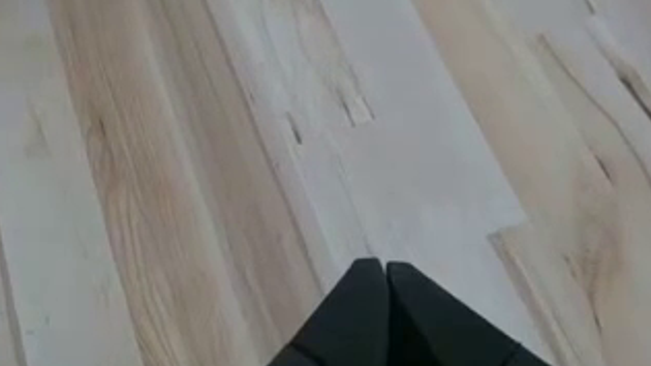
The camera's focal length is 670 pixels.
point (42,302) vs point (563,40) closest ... point (42,302)
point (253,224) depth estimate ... 12 inches
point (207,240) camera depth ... 12 inches
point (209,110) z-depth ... 13 inches
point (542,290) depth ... 11 inches
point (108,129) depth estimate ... 12 inches
